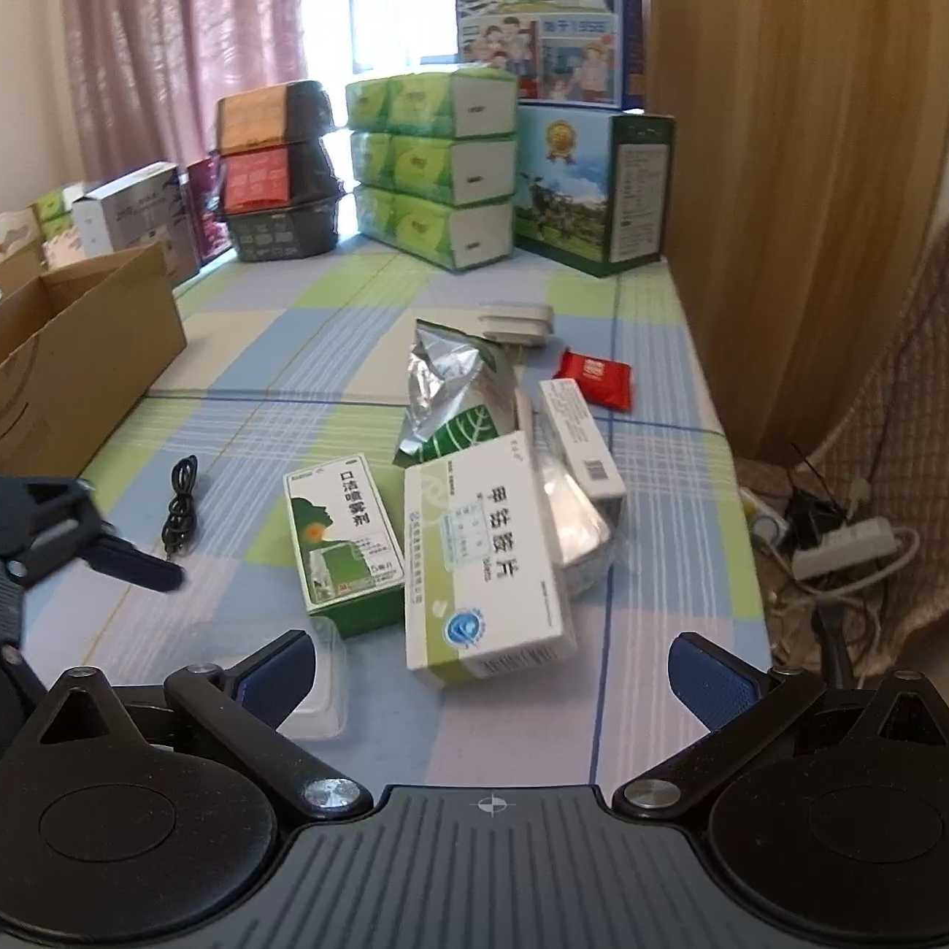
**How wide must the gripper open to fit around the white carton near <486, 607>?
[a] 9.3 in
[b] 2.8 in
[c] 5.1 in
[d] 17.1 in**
[b]

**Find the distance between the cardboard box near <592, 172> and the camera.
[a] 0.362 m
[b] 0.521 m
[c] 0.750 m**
[b]

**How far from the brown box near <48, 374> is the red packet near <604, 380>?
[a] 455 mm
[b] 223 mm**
[a]

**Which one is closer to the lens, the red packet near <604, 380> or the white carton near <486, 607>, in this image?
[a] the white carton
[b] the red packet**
[a]

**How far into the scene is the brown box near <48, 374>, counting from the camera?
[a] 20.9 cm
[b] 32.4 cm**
[b]

